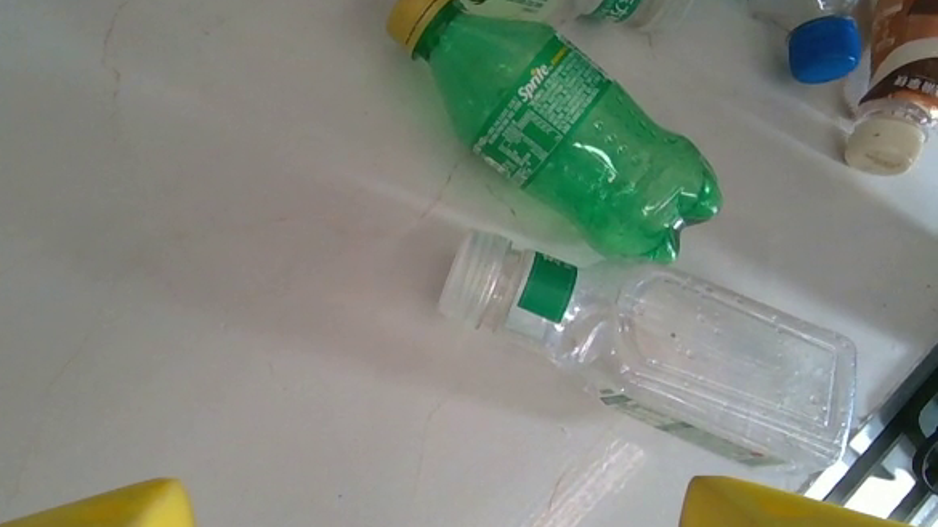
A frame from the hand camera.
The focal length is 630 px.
<question>If x-coordinates increased from the right edge toward the left edge, would the cream cap seen at (889, 140) have a higher x-coordinate than the green Sprite bottle seen at (586, 140)?
1. no
2. yes</question>
<answer>1</answer>
<question>If the picture were mirrored top-to-bottom, would the blue cap seen at (826, 48) then sit nearer the bottom edge than the green Sprite bottle seen at (586, 140)?
1. yes
2. no</question>
<answer>1</answer>
<question>If the blue cap seen at (826, 48) were dragged vertically to the bottom of the photo, would the bottom-left quarter contain it?
1. yes
2. no</question>
<answer>2</answer>
<question>Would light from a torch held at the blue cap seen at (826, 48) have to travel right or left across the picture to reach the green Sprite bottle seen at (586, 140)?
1. left
2. right</question>
<answer>1</answer>
<question>Was the camera aimed too far right to have the cream cap seen at (889, 140) centred?
1. yes
2. no</question>
<answer>2</answer>
